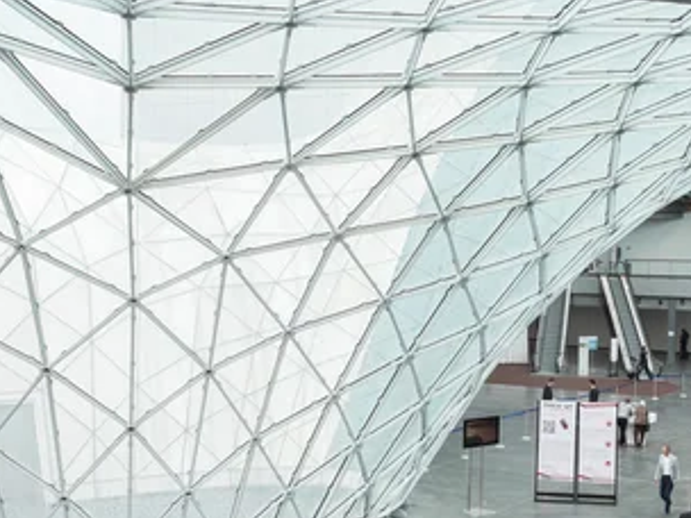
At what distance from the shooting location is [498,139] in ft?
88.1

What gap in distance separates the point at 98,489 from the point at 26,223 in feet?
22.4

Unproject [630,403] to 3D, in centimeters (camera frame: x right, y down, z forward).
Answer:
(1356, 687, 4998)

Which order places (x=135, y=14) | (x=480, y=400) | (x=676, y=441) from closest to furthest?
1. (x=135, y=14)
2. (x=676, y=441)
3. (x=480, y=400)

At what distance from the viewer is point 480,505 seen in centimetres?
3243

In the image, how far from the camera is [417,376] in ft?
100

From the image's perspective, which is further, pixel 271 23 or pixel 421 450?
pixel 421 450

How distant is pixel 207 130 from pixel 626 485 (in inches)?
798

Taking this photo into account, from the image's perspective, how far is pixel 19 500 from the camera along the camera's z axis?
26.4 m

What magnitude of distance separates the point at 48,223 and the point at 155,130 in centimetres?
349

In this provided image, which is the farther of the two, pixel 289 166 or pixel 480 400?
pixel 480 400

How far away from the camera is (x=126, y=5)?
20.7m

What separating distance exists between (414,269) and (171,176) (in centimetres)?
729

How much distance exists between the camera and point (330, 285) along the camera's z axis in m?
27.3

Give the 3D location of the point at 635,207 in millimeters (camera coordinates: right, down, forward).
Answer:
(9513, -1695, 34678)

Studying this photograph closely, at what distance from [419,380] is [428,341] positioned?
134cm

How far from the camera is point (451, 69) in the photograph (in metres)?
23.9

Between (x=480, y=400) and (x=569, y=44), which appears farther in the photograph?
(x=480, y=400)

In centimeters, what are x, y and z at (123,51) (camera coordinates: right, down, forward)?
(-429, -406, 2180)

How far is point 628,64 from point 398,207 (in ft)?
22.7

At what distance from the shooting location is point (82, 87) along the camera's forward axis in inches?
883

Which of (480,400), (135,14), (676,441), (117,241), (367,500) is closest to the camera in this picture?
(135,14)

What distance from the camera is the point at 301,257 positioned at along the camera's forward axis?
1050 inches
